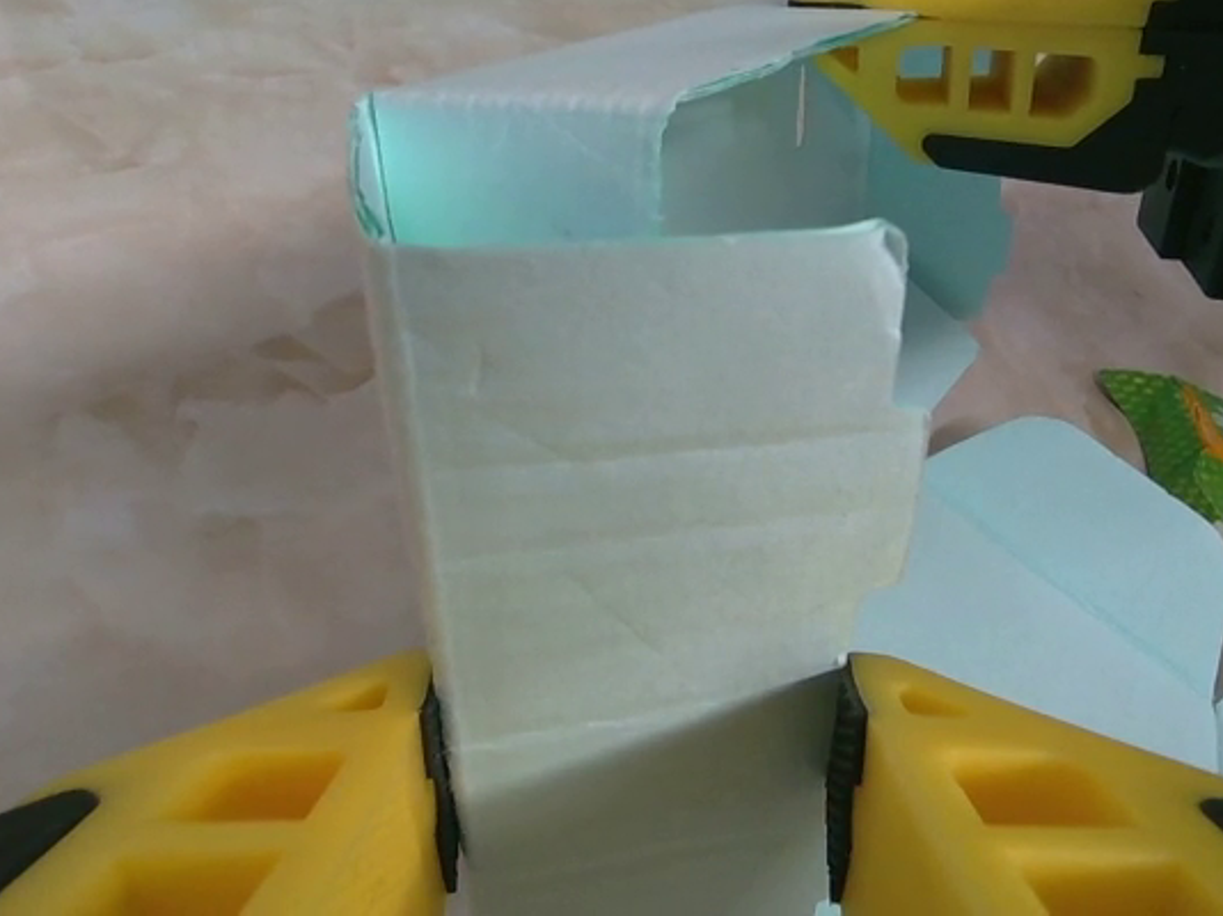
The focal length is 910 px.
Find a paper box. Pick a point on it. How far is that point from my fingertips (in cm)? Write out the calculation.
Where the fingertips would meet: pixel (645, 702), depth ≈ 9.4 cm
Paper box: pixel (665, 356), depth ≈ 6.8 cm
Forward = object depth - fingertip depth = 6.8 - 9.4 = -2.6 cm
Right of the fingertips ≈ 0.1 cm
Down from the fingertips ≈ -3.6 cm
Straight-line distance = sqrt(forward^2 + right^2 + down^2) = sqrt((-2.6)^2 + 0.1^2 + (-3.6)^2) = 4.4 cm
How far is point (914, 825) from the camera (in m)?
0.063
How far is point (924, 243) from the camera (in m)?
0.295
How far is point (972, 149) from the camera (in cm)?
16.1
